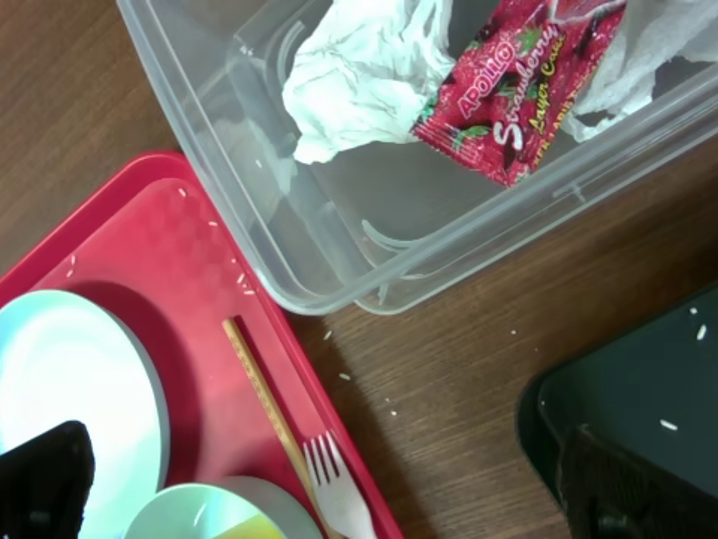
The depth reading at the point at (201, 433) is 29 centimetres.
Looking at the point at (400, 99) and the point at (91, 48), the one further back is the point at (91, 48).
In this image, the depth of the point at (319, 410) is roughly 26 centimetres.
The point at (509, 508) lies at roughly 24 centimetres from the camera.
